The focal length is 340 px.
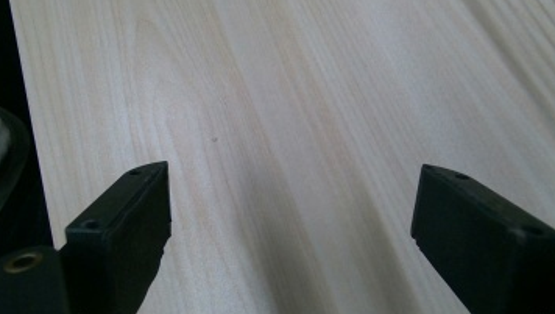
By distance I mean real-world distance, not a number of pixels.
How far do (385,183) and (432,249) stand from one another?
0.048 m

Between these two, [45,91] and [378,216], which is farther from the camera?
[45,91]

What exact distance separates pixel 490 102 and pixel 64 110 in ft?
0.628

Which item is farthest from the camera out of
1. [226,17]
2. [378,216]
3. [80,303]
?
[226,17]

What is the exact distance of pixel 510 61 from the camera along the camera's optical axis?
0.463 ft

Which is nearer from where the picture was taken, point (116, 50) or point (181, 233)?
point (181, 233)

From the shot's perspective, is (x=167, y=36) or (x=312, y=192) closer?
(x=312, y=192)

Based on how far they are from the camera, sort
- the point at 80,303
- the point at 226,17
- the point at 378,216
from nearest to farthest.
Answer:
the point at 80,303
the point at 378,216
the point at 226,17

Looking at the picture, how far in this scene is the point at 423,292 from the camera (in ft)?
0.415

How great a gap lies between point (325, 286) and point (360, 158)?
0.171 ft

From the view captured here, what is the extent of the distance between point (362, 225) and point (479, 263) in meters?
0.061

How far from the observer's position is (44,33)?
174 mm

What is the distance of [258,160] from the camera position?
144mm

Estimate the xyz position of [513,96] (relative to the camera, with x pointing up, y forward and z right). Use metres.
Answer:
(0.024, 0.138, 0.093)

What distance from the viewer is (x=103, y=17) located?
171 mm

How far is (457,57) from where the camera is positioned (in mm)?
144

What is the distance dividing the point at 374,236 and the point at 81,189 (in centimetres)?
13.0

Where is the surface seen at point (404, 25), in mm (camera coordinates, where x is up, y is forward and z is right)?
(57, 150, 55)

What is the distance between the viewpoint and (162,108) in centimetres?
15.5

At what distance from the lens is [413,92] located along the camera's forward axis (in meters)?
0.143

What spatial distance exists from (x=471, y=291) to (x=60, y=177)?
16.6 centimetres

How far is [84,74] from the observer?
16.5cm

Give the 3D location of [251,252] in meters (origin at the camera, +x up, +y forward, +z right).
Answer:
(-0.038, 0.136, -0.010)
